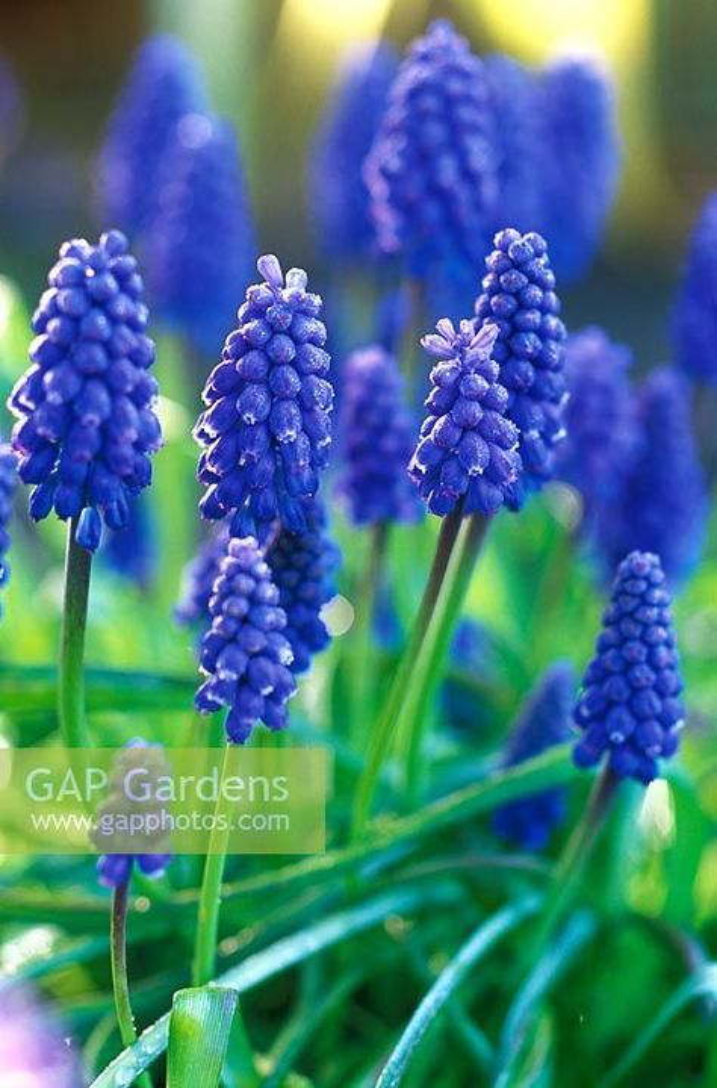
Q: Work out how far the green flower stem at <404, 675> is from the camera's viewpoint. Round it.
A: About 35 cm.
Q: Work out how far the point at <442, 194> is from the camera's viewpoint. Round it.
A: About 41 cm.
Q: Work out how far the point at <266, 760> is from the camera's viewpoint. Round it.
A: About 37 cm.
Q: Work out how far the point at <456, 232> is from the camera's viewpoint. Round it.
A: About 42 cm.
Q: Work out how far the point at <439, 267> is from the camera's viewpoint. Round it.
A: About 42 cm.
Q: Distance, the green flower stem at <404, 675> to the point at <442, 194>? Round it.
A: About 10 cm.
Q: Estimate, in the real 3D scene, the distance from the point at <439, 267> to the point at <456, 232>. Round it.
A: About 1 cm.
